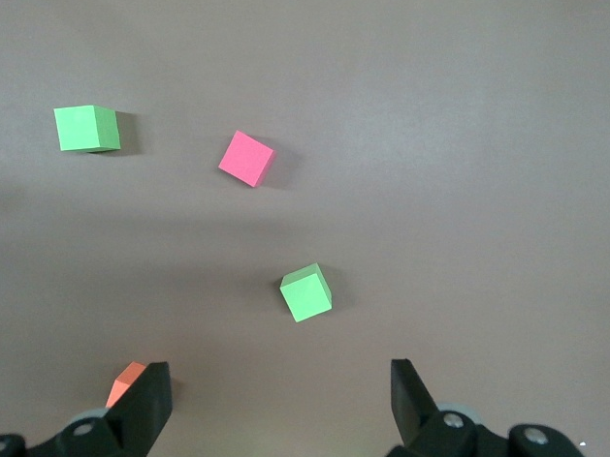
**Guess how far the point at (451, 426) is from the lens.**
0.101 m

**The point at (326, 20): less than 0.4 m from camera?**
No

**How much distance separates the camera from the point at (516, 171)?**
0.569 m

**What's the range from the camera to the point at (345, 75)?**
0.566 m

